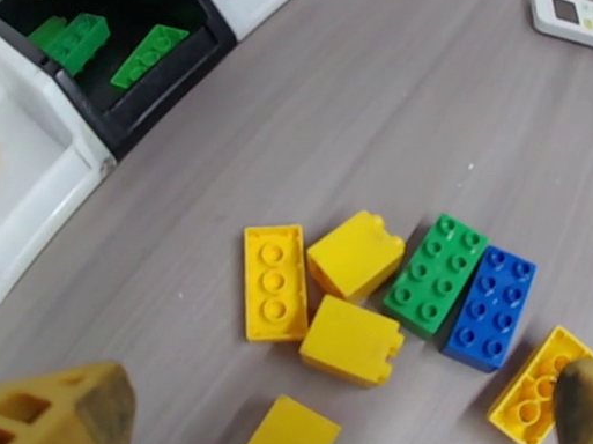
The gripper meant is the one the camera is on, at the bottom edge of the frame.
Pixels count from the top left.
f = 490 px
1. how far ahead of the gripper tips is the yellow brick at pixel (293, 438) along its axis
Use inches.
2.1 inches or so.
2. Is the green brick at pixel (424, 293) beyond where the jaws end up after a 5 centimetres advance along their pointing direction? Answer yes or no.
Yes
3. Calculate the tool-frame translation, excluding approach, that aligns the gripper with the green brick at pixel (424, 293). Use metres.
You'd move 0.046 metres right and 0.085 metres down.
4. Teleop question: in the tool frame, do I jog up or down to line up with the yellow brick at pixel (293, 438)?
You'd move down.
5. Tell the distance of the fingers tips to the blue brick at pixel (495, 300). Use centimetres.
About 17.0 centimetres straight-line.
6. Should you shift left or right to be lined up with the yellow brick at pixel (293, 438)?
I'm going with left.
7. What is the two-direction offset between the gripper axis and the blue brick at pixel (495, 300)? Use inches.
Go 3.3 inches right and 3.4 inches down.
